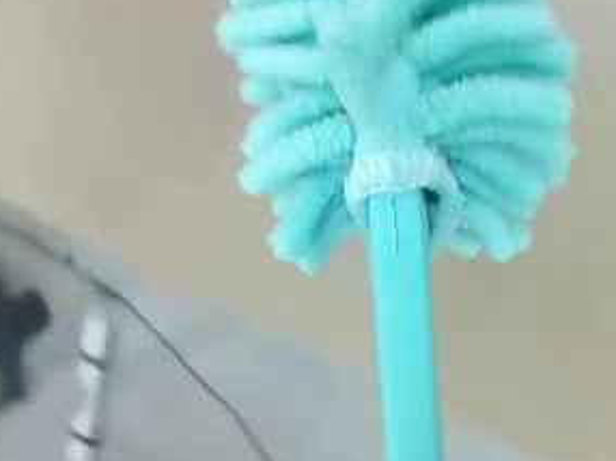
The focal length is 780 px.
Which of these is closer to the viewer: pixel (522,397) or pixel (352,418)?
pixel (522,397)
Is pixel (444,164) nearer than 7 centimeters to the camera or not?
No
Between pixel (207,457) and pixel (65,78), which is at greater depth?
pixel (207,457)
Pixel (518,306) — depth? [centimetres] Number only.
42.0
